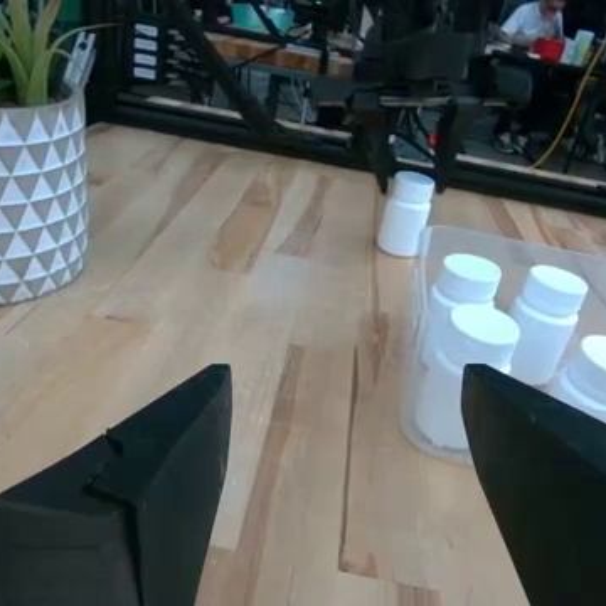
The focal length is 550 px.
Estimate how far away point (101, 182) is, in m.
0.567
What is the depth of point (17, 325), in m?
0.339
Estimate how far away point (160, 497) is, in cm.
6.8
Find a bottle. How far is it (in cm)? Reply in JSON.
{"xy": [549, 303], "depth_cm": 32.4}
